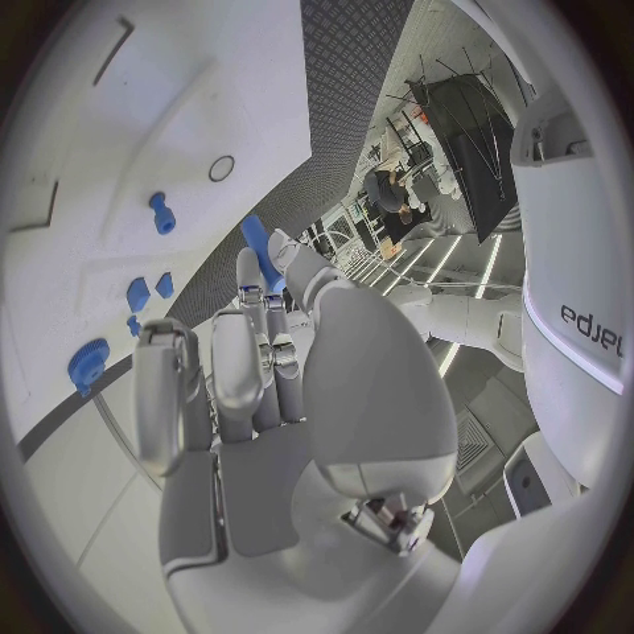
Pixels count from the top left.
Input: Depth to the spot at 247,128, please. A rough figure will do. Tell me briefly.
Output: The spot at 247,128 is at a depth of 10 cm.
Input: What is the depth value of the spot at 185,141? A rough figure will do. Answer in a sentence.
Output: The z-distance from the camera to the spot at 185,141 is 6 cm.
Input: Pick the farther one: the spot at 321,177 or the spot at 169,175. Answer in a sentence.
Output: As for the spot at 321,177 and the spot at 169,175, the farther away is the spot at 321,177.
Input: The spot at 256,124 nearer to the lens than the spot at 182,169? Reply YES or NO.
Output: NO
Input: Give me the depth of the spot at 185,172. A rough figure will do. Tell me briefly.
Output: The camera depth at the spot at 185,172 is 8 cm.
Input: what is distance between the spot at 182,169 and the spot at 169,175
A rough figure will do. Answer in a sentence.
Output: The estimated distance from the spot at 169,175 to the spot at 182,169 is 1 cm.
